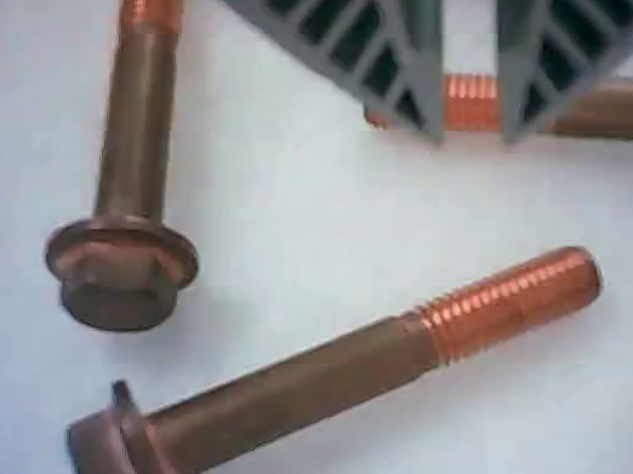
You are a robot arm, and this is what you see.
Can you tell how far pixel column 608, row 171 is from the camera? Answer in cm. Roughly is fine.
18
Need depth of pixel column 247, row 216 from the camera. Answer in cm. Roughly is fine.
19
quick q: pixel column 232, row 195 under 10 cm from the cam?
no
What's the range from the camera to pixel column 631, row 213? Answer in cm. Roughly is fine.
18
